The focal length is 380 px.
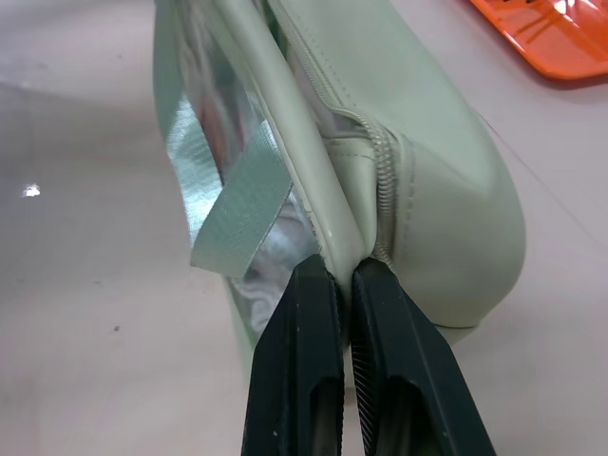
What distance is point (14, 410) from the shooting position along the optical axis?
0.194 m

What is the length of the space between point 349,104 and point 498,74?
0.320m

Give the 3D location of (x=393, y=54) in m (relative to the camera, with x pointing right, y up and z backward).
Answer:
(0.032, 0.058, -0.125)

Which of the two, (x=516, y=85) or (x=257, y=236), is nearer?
(x=257, y=236)

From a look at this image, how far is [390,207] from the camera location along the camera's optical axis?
0.307 ft

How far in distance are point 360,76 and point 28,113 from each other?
0.327 m

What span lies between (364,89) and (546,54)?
1.148 feet

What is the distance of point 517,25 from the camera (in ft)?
1.266

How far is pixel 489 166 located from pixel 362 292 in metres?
0.062

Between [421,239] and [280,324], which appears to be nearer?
[280,324]

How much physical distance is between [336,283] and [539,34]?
16.90 inches

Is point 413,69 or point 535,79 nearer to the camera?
point 413,69

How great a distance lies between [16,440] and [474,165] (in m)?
0.242

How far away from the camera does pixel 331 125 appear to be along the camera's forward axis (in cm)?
10.0

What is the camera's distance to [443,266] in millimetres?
108

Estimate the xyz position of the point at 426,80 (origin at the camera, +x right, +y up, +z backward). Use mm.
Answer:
(41, 48, -121)

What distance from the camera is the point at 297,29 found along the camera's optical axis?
0.121 metres

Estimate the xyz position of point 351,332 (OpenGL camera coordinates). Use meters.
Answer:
(0.011, -0.023, -0.080)

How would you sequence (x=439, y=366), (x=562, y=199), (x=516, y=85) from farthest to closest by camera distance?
(x=516, y=85) > (x=562, y=199) > (x=439, y=366)

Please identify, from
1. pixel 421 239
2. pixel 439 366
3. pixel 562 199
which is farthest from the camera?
pixel 562 199

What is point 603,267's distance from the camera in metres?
0.239

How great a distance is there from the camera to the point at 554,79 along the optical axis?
1.127 ft

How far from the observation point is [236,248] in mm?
137
